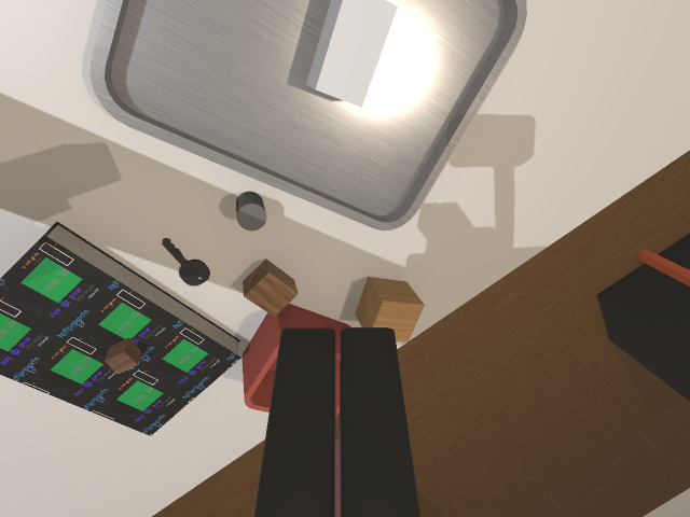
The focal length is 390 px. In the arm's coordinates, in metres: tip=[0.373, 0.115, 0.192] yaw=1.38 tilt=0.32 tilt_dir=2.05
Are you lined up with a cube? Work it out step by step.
Cube: at (389, 307)
Spot straight below the gripper: (263, 150)
Offset right in the picture ≈ 0.099 m
Offset up in the picture ≈ -0.139 m
Picture right, in the arm's axes = (cos(yaw), sin(yaw)) = (cos(1.38), sin(1.38)) = (0.190, 0.982)
Picture up, in the arm's axes = (-sin(yaw), cos(yaw)) = (-0.982, 0.190)
Move = offset right × picture right + offset up × picture up = 0.099 × (0.190, 0.982) + (-0.139) × (-0.982, 0.190) = (0.155, 0.071) m
New position = tip + move = (0.373, 0.115) + (0.155, 0.071) = (0.528, 0.186) m
Length of the move = √(0.155² + 0.071²) = 0.170 m
Lined up (within 0.02 m)? 0.170 ≥ 0.02, so no
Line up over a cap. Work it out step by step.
Cap: at (250, 211)
Spot straight below the gripper: (263, 150)
Offset right in the picture ≈ -0.015 m
Offset up in the picture ≈ -0.039 m
Picture right, in the arm's axes = (cos(yaw), sin(yaw)) = (cos(1.38), sin(1.38)) = (0.190, 0.982)
Picture up, in the arm's axes = (-sin(yaw), cos(yaw)) = (-0.982, 0.190)
Move = offset right × picture right + offset up × picture up = -0.015 × (0.190, 0.982) + (-0.039) × (-0.982, 0.190) = (0.035, -0.022) m
New position = tip + move = (0.373, 0.115) + (0.035, -0.022) = (0.408, 0.093) m
Length of the move = √(0.035² + (-0.022)²) = 0.041 m
Lined up before moving (within 0.02 m)? 0.041 ≥ 0.02, so no
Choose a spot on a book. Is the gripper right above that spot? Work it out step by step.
Book: at (94, 315)
Spot straight below the gripper: (263, 150)
Offset right in the picture ≈ -0.143 m
Offset up in the picture ≈ -0.115 m
Picture right, in the arm's axes = (cos(yaw), sin(yaw)) = (cos(1.38), sin(1.38)) = (0.190, 0.982)
Picture up, in the arm's axes = (-sin(yaw), cos(yaw)) = (-0.982, 0.190)
Move = offset right × picture right + offset up × picture up = -0.143 × (0.190, 0.982) + (-0.115) × (-0.982, 0.190) = (0.086, -0.162) m
New position = tip + move = (0.373, 0.115) + (0.086, -0.162) = (0.459, -0.047) m
Length of the move = √(0.086² + (-0.162)²) = 0.183 m
Lined up (within 0.02 m)? 0.183 ≥ 0.02, so no
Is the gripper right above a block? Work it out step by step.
Block: at (350, 47)
Spot straight below the gripper: (263, 150)
Offset right in the picture ≈ 0.060 m
Offset up in the picture ≈ 0.072 m
Picture right, in the arm's axes = (cos(yaw), sin(yaw)) = (cos(1.38), sin(1.38)) = (0.190, 0.982)
Picture up, in the arm's axes = (-sin(yaw), cos(yaw)) = (-0.982, 0.190)
Move = offset right × picture right + offset up × picture up = 0.060 × (0.190, 0.982) + 0.072 × (-0.982, 0.190) = (-0.059, 0.073) m
New position = tip + move = (0.373, 0.115) + (-0.059, 0.073) = (0.314, 0.188) m
Length of the move = √((-0.059)² + 0.073²) = 0.094 m
Lined up (within 0.02 m)? 0.094 ≥ 0.02, so no
